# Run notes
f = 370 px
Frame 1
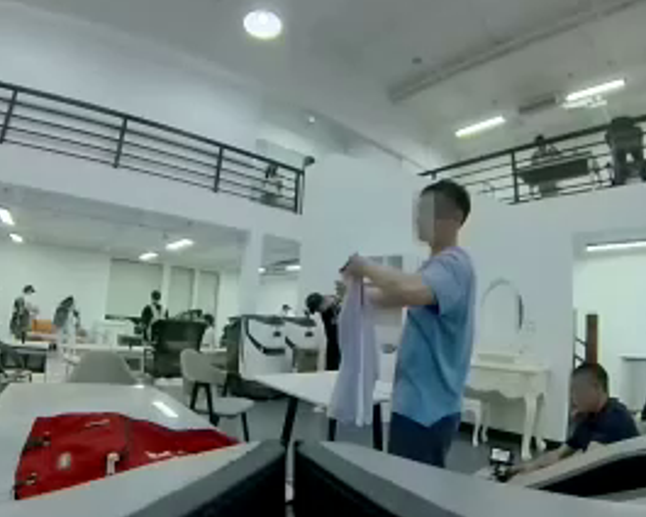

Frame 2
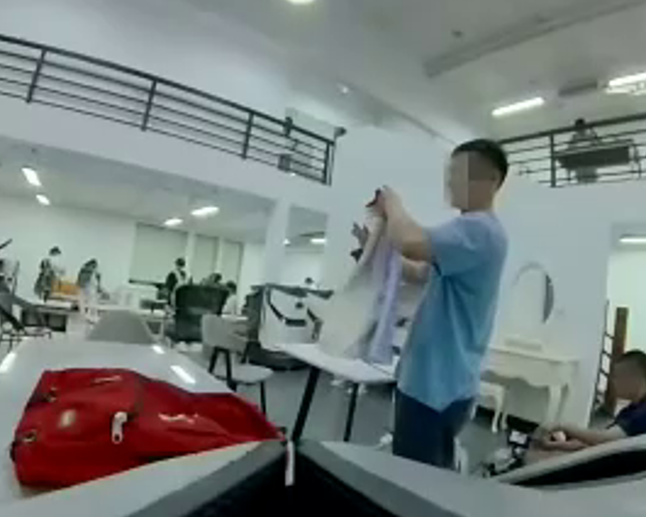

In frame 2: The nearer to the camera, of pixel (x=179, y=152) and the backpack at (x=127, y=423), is the backpack at (x=127, y=423).
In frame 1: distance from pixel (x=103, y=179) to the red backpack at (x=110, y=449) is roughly 4.56 m
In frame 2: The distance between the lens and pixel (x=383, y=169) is 4.89 m.
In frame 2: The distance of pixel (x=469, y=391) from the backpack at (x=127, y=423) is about 1.16 m.
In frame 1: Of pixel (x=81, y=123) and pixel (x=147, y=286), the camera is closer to pixel (x=81, y=123).
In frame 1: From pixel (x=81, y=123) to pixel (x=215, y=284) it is 3.21 m.
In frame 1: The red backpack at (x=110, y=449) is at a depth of 0.51 m.
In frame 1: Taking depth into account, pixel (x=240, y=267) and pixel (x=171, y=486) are 5.73 m apart.
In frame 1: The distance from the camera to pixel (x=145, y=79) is 4.66 m.
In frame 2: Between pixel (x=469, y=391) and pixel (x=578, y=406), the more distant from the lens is pixel (x=578, y=406).
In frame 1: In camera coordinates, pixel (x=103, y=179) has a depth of 4.14 m.
